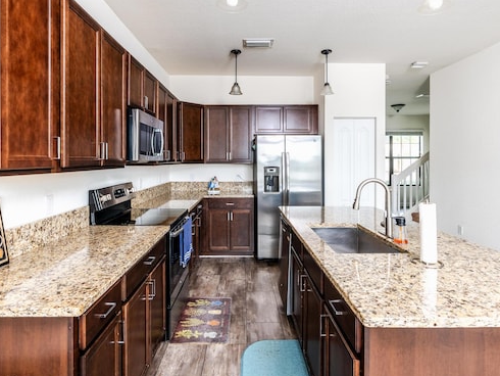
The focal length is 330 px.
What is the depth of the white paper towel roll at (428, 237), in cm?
150.0
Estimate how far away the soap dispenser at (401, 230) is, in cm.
186.9
